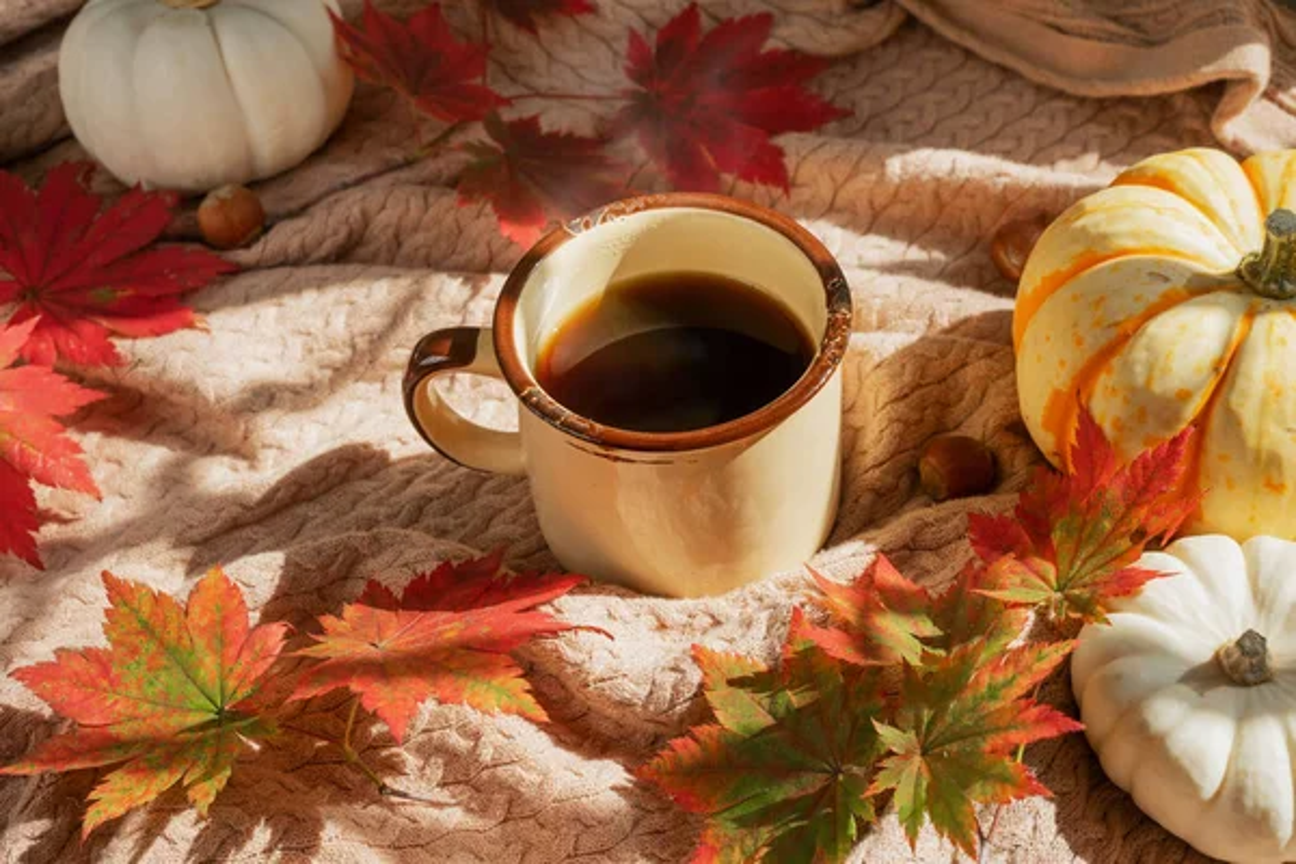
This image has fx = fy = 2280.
Estimate the camera's range to the hazelnut seen at (955,467). Report lengths in mm.
Answer:
587 mm
At what distance from the camera does the red maple leaf seen at (437,642) appear? Report lengths in mm.
Answer:
528 mm
what's the real distance the black coffee seen at (675,353) to the spot at pixel (1091,426)
Report lengths in mm.
Answer:
106 mm
Depth estimate for the black coffee, please. Report lengths in mm.
Answer:
575 mm
Where along the depth axis is the ceramic mug seen at (659,474), counting from the camera? Report lengths in mm.
Answer:
525 mm
The mug rim — depth? Report lengths in mm.
Answer:
517 mm
Judging from the image, how far is the mug rim seen at (705,435) from the red maple leaf seen at (437,642)? Report lengths in mm.
Answer:
79 mm
The spot at pixel (884,275) vs the spot at pixel (1091,426), which is nearer the lens?
Answer:
the spot at pixel (1091,426)
